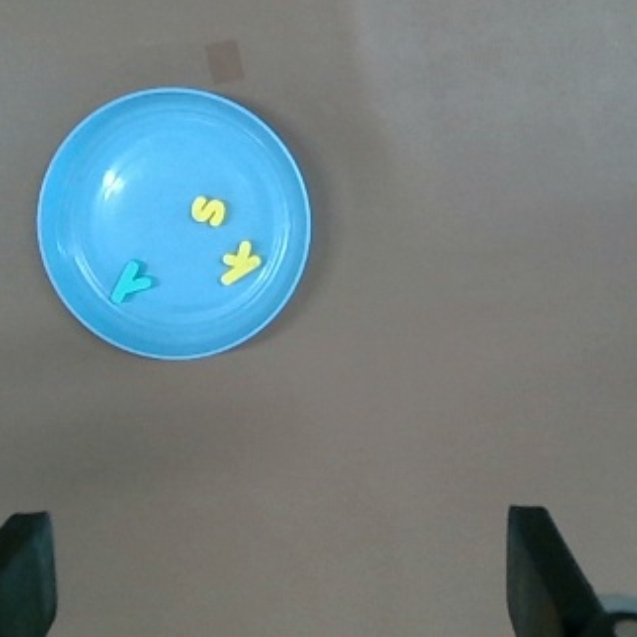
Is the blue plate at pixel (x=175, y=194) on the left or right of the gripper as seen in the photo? Looks like left.
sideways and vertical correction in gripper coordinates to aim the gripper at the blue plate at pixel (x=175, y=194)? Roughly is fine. It's 4 in left and 2 in up.
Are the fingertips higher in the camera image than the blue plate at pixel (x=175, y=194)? No.
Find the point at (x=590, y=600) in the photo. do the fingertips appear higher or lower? The fingertips are higher in the photo.
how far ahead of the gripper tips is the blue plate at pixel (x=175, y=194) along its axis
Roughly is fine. That'd be 16 in.
